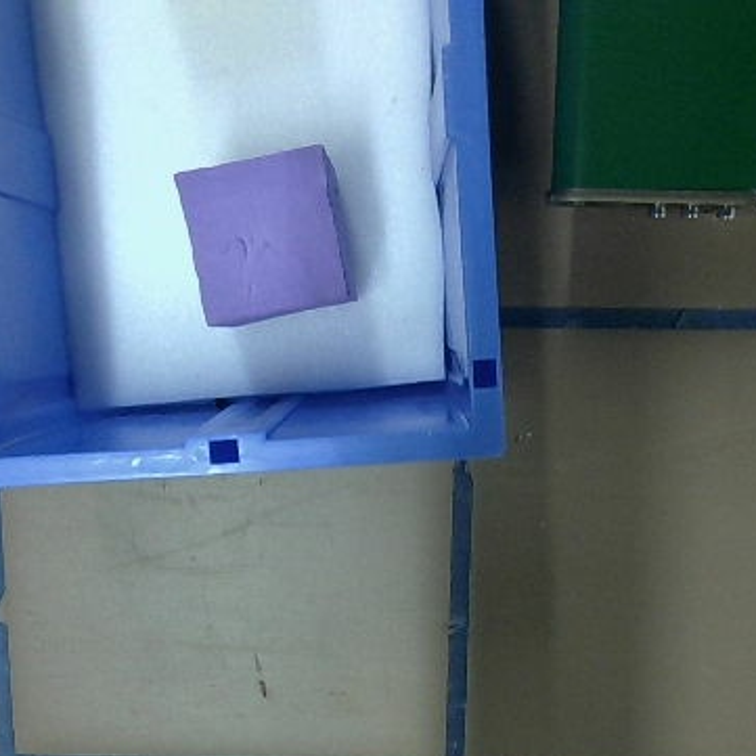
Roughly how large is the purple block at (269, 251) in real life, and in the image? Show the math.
Physical size ≈ 6.4 cm
Endpoints: (250, 157), (283, 315)
Size in the image = sqrt((283 - 250)^2 + (315 - 157)^2) = 161 px
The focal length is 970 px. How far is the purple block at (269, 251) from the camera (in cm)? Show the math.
Distance = focal length * physical size / size in the image = 970 * 6.4 / 161 = 38.6 cm
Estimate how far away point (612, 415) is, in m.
0.48
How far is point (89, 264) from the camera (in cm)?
43.5
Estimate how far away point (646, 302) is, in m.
0.47
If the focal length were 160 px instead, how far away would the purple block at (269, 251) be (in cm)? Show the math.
Distance = focal length * physical size / size in the image = 160 * 6.4 / 161 = 6.4 cm
